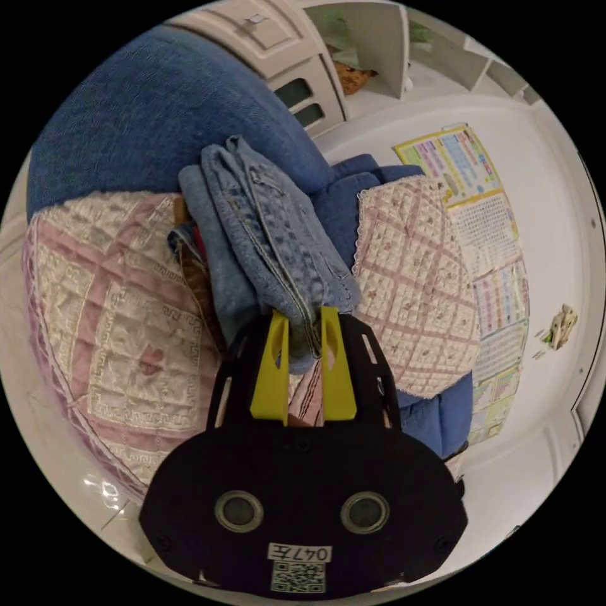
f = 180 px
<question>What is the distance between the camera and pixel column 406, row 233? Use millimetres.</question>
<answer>1583 millimetres</answer>
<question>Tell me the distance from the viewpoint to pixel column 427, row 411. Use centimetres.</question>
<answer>216.4 centimetres</answer>
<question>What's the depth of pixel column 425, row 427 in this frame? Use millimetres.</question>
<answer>2193 millimetres</answer>
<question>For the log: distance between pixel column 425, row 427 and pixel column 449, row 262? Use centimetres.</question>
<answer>264.1 centimetres</answer>
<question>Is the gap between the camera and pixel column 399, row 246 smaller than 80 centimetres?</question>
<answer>No</answer>
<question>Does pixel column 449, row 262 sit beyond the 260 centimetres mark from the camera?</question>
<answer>No</answer>
